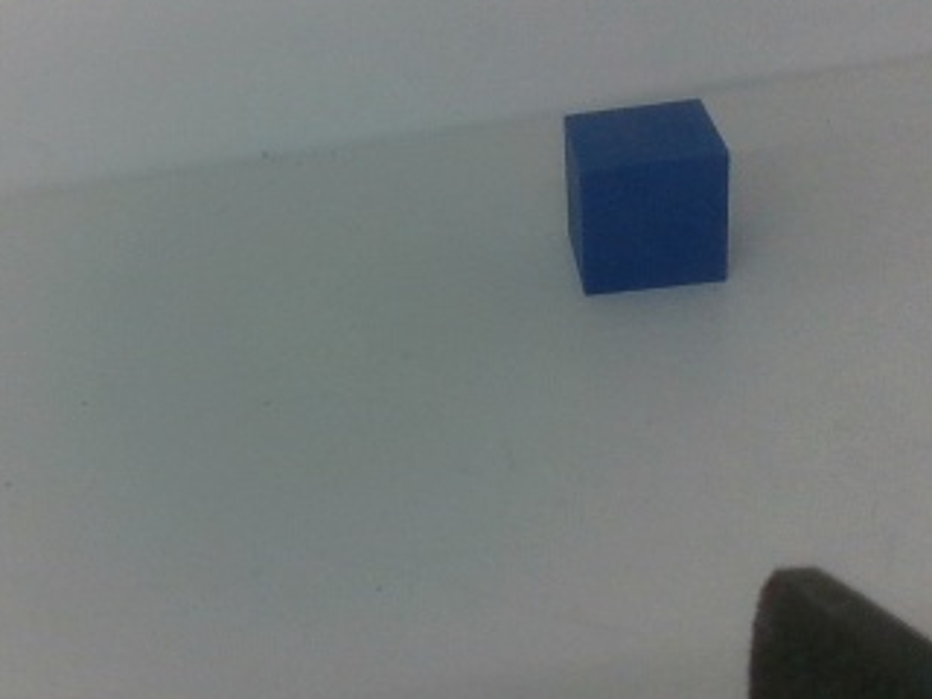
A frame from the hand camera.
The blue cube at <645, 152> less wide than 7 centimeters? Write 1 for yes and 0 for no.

1

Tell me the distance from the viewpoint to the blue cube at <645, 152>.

44 centimeters.

